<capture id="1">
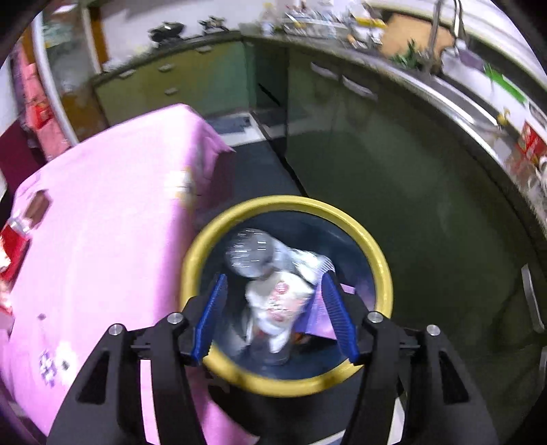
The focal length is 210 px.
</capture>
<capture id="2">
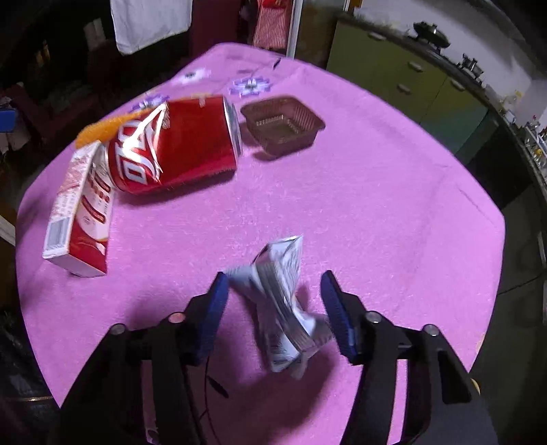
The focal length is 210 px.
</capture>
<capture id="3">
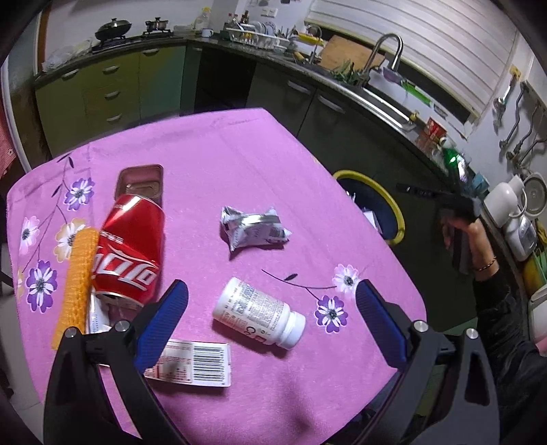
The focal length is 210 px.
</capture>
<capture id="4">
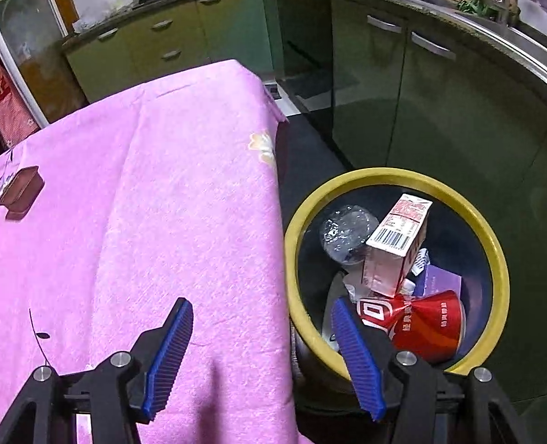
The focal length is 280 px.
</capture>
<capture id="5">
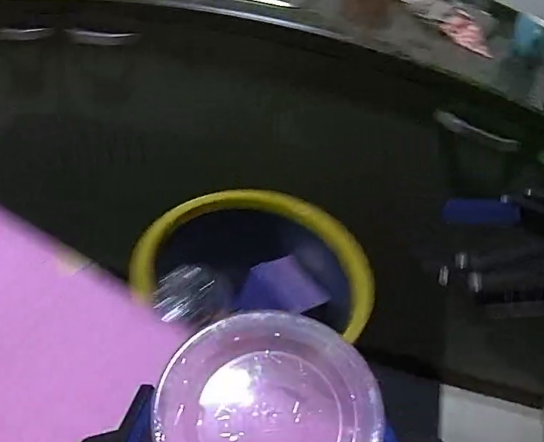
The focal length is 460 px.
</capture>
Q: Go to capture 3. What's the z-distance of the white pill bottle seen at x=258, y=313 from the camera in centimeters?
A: 17.2 centimetres
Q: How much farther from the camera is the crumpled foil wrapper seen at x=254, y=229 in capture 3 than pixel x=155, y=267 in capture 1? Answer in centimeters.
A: 7.4 centimetres
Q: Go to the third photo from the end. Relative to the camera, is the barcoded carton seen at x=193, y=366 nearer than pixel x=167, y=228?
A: yes
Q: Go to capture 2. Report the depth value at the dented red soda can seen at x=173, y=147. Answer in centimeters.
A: 14.4 centimetres
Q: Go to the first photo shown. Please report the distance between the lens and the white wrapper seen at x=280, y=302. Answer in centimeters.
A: 25.4 centimetres
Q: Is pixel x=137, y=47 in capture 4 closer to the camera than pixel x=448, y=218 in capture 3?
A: no
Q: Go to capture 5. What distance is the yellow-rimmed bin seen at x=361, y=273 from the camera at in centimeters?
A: 46.2 centimetres
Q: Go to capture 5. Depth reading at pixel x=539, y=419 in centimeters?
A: 107.2 centimetres
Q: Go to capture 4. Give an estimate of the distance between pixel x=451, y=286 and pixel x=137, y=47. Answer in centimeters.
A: 186.1 centimetres
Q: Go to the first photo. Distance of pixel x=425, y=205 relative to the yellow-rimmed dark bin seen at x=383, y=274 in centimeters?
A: 27.8 centimetres
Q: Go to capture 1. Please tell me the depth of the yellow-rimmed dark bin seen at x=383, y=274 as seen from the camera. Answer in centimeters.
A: 20.8 centimetres
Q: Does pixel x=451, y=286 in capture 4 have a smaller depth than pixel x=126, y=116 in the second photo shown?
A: no
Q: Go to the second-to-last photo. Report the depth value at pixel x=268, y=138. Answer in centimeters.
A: 27.6 centimetres
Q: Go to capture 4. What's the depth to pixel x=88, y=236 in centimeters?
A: 22.2 centimetres
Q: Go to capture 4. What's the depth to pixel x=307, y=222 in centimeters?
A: 26.9 centimetres
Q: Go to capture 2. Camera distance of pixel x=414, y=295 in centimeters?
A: 14.3 centimetres
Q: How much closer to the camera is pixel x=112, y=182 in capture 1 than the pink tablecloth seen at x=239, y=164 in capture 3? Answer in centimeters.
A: 11.4 centimetres
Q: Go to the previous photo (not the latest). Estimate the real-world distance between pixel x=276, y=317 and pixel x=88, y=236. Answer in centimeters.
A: 18.8 centimetres
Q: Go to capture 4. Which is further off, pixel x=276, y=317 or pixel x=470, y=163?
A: pixel x=470, y=163
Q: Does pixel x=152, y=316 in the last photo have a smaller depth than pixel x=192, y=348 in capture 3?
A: no
